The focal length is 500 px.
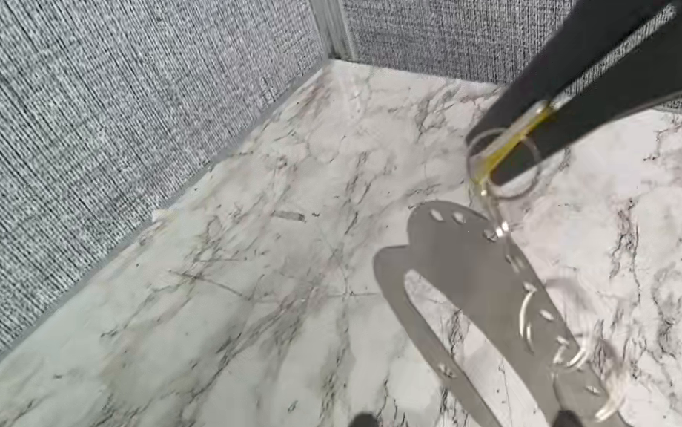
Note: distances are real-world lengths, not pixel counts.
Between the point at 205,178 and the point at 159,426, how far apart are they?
28.8cm

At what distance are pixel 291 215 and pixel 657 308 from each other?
37.7 cm

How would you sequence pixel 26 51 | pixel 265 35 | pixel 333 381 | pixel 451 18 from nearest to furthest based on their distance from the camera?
1. pixel 333 381
2. pixel 26 51
3. pixel 451 18
4. pixel 265 35

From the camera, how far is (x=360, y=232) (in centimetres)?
53.0

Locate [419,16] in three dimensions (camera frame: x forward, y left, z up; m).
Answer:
(0.732, -0.121, 0.281)

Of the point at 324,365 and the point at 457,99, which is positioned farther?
the point at 457,99

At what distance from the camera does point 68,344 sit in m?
0.541

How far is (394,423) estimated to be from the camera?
1.283 ft

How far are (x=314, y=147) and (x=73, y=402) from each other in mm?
327

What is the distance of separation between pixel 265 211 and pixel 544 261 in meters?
0.312

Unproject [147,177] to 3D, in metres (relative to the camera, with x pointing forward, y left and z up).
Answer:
(0.663, 0.220, 0.044)

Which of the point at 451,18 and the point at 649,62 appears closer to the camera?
the point at 649,62

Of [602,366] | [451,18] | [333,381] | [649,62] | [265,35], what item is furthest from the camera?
[265,35]

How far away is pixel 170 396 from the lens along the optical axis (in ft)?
1.540

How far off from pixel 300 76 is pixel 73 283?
1.242 ft

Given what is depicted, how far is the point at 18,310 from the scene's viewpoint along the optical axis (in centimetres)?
59.0

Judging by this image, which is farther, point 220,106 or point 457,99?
point 220,106

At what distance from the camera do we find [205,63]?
68.8 centimetres

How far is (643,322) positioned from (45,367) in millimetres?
521

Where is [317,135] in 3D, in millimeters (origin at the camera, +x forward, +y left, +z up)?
(668, 24, 96)

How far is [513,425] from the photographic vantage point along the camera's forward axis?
361mm

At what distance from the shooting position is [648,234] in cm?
42.6

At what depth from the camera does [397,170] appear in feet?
1.909
